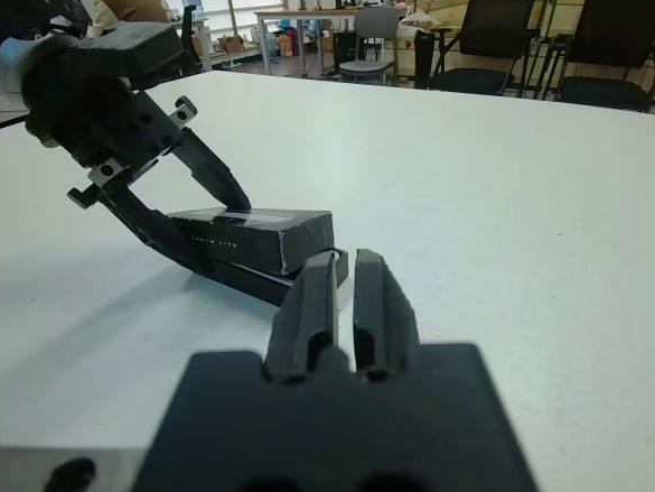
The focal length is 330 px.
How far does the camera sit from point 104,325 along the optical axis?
200 millimetres

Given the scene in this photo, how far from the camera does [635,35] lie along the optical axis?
5.064 feet

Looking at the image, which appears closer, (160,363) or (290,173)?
(160,363)

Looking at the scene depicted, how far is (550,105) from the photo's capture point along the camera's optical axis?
20.10 inches

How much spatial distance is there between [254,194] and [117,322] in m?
0.163

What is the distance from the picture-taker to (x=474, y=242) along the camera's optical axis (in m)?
0.237

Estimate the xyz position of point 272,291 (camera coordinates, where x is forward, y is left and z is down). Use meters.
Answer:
(0.198, 0.033, 0.028)

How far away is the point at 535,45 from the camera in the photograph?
6.179 ft

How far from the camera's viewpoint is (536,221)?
0.831 feet

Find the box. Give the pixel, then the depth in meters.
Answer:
[254,284], 0.205 meters

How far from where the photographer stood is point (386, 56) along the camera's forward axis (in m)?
2.437

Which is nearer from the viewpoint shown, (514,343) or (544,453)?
(544,453)

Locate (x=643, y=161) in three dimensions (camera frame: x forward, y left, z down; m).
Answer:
(0.334, -0.330, -0.089)

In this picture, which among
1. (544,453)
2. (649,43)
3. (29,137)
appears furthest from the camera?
(649,43)

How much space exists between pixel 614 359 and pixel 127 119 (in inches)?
11.25

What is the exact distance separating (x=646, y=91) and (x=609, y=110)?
1790 millimetres

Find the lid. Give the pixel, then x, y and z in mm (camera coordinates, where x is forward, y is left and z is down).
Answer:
(254, 233), at (190, 41, -7)

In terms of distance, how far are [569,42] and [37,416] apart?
237.7 centimetres

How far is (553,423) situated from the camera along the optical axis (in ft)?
0.426
